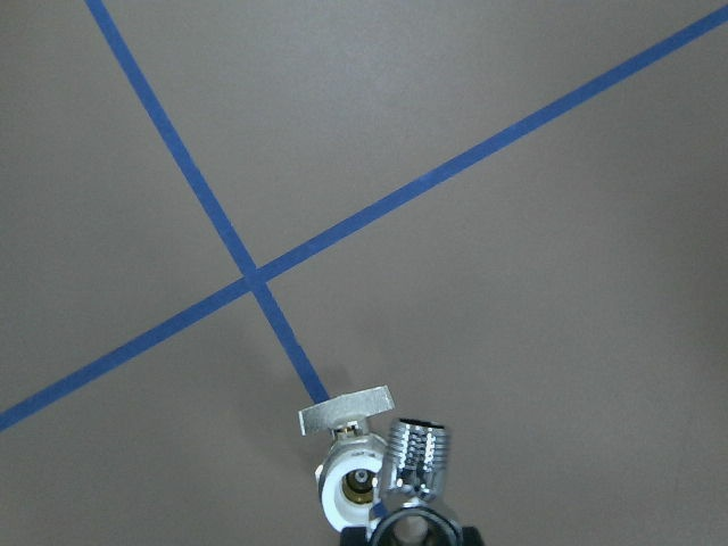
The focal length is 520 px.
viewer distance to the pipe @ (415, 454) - 156 millimeters
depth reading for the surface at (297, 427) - 316 millimeters
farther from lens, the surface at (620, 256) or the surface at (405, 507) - The surface at (620, 256)
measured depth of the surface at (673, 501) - 309 millimeters
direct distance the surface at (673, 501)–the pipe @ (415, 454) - 241 millimeters
